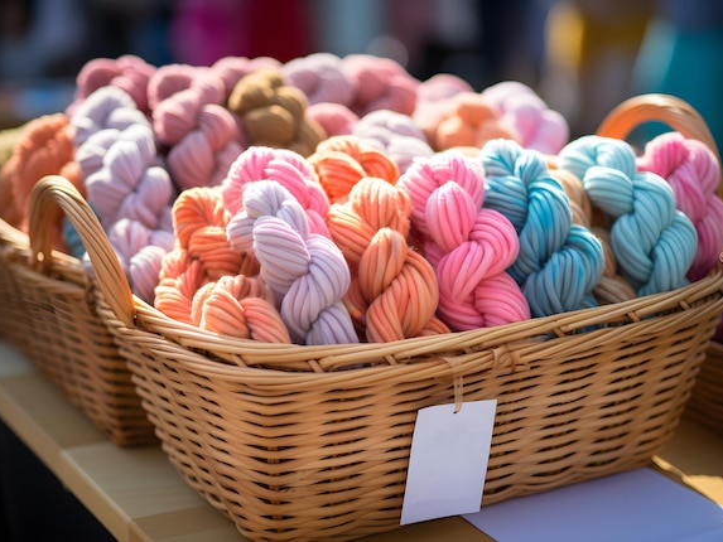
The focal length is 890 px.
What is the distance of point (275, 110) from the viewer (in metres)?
1.00

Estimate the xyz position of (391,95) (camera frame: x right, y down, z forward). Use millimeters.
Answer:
(40, -232, 1174)

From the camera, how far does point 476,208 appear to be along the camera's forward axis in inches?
30.1

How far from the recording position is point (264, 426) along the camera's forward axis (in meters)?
0.68

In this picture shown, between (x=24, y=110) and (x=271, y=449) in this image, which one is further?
(x=24, y=110)

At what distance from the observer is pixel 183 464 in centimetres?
82

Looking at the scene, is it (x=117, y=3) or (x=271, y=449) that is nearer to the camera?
(x=271, y=449)

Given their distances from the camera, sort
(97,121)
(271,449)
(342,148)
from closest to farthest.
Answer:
(271,449), (342,148), (97,121)

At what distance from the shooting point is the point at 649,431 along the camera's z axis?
0.85 m

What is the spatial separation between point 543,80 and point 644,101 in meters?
3.47

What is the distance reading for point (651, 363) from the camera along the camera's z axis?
2.66 ft

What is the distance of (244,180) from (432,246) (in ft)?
0.57

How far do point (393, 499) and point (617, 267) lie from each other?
31 cm

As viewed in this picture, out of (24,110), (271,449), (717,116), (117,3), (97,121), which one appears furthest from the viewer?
(117,3)

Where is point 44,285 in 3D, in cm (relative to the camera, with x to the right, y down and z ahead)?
(-32, 1, 92)

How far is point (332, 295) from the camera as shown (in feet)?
2.28

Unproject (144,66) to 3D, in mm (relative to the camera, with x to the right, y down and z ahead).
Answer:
(-273, -258, 1127)

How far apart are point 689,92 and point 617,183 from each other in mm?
1787

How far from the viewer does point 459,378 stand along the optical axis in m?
0.71

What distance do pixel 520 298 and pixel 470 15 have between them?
354cm

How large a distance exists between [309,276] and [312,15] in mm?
3357

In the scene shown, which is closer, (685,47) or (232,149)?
(232,149)

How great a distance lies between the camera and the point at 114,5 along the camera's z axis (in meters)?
4.28
